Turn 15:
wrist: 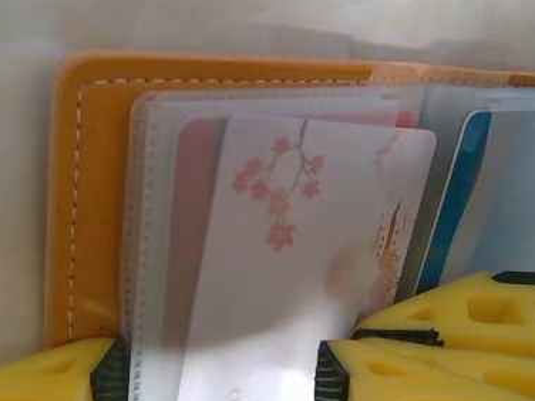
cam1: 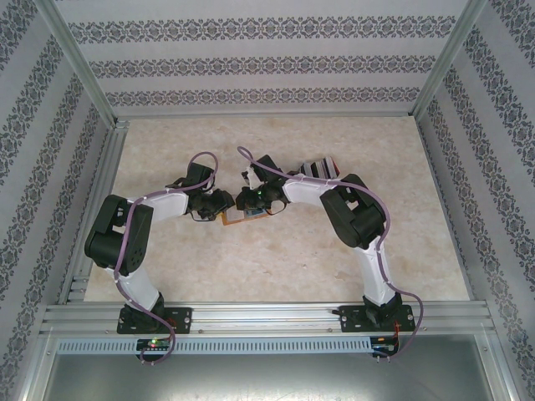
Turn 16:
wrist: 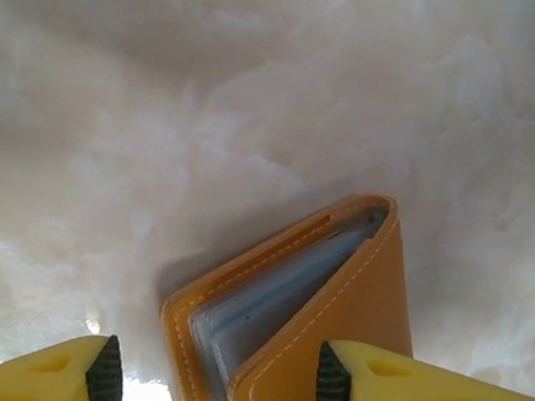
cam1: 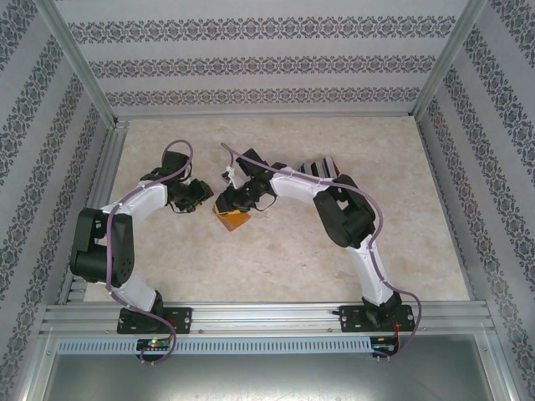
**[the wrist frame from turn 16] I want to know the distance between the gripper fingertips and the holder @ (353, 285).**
2.5 in

